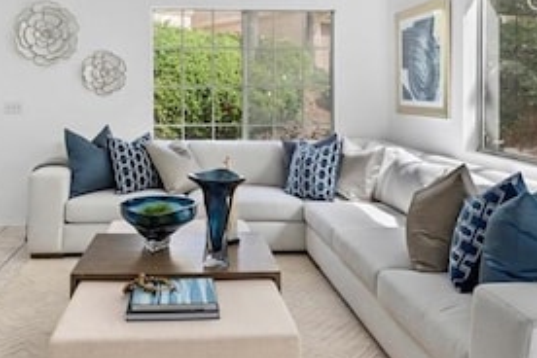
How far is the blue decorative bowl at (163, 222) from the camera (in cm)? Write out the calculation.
Edges: (120, 214), (196, 214)
Real size ~ 34.9 cm
Size in pixels = 196 - 120 = 76 px
Focal length ~ 600 px
Depth = focal length * real size / size in pixels = 600 * 34.9 / 76 = 275.5 cm
